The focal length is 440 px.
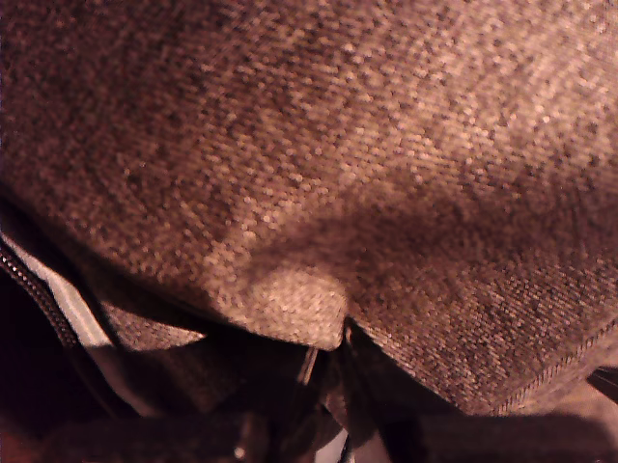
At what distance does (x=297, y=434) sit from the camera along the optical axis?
90mm

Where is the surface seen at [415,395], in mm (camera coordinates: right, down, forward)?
(19, 31, 85)

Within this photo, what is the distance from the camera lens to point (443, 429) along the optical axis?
5.5 centimetres

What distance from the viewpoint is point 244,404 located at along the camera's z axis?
8.2 cm

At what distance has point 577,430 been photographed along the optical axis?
54 millimetres

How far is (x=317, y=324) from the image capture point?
11.2 cm

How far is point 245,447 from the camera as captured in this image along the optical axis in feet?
0.180

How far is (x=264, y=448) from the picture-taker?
66mm

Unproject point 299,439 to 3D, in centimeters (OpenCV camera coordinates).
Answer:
(-0.3, 4.3, 9.2)

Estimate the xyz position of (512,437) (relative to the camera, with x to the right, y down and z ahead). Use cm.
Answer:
(2.4, 2.4, 5.3)

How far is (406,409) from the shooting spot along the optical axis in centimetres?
7.8

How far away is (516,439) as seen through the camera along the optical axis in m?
0.053
